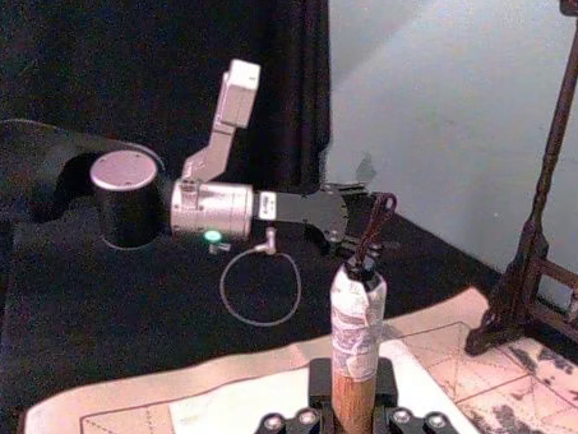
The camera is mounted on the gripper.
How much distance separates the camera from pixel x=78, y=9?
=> 36.0 in.
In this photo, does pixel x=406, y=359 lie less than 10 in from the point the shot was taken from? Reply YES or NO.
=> NO.
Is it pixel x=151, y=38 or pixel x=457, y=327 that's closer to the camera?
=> Pixel x=457, y=327.
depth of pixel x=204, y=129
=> 41.8 in.
